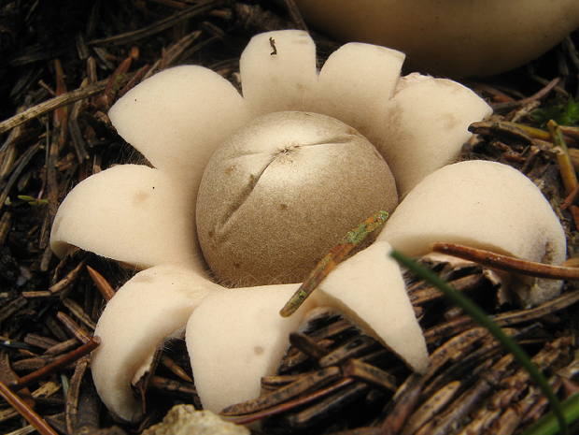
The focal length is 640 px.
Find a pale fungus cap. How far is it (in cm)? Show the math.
Position in the image: (170, 203)
Endpoints: (95, 353), (402, 61)
Size in pixels = sqrt((402 - 95)**2 + (353 - 61)**2) = 424 px
True size ~ 6.1 cm
Distance = focal length * true size / size in pixels = 640 * 6.1 / 424 = 9.2 cm
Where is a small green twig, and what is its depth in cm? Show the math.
Position in the image: (332, 261)
Endpoints: (279, 314), (381, 211)
Size in pixels = sqrt((381 - 279)**2 + (314 - 211)**2) = 145 px
True size ~ 1.8 cm
Distance = focal length * true size / size in pixels = 640 * 1.8 / 145 = 7.9 cm
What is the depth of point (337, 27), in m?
0.113
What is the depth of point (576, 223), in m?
0.087
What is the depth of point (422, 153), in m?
0.095
